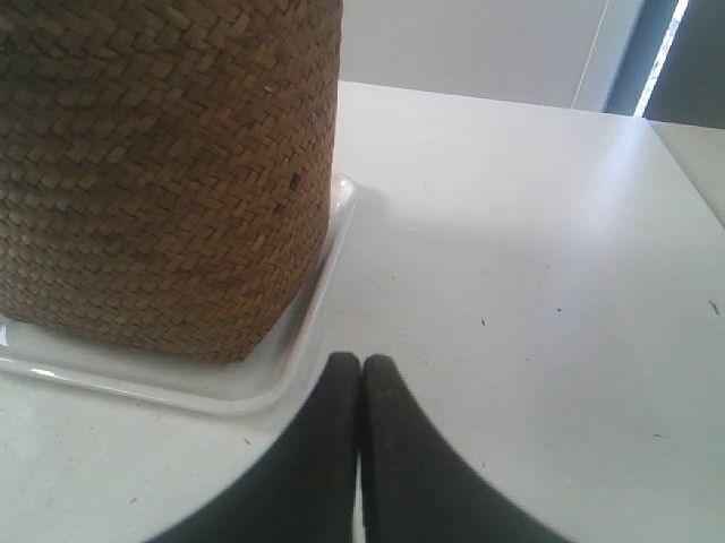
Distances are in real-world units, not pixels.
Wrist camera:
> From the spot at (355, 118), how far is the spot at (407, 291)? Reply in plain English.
The distance of the spot at (355, 118) from the spot at (407, 291) is about 310 millimetres.
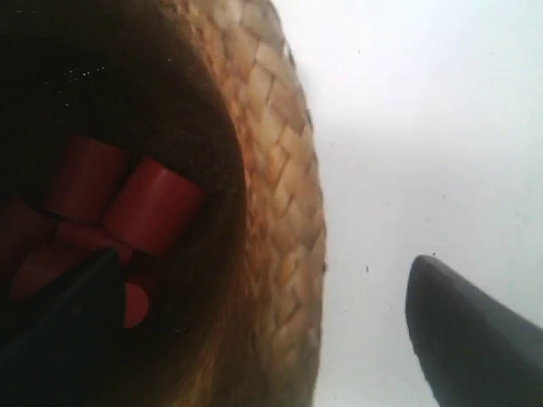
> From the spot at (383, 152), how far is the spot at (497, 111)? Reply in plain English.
The distance of the spot at (383, 152) from the spot at (497, 111) is about 110 millimetres.
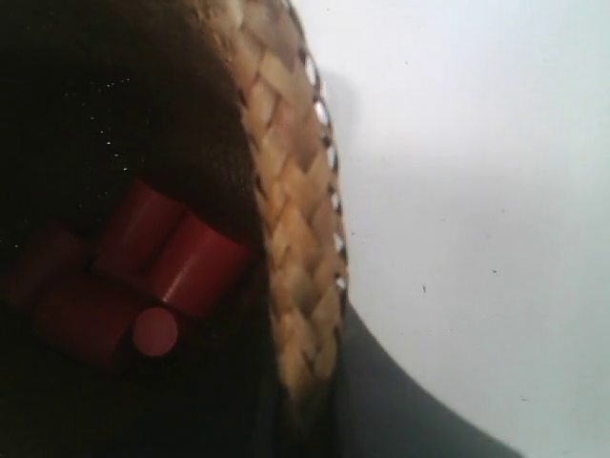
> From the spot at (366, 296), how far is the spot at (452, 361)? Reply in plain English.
The distance of the spot at (366, 296) from the spot at (452, 361) is about 83 millimetres.
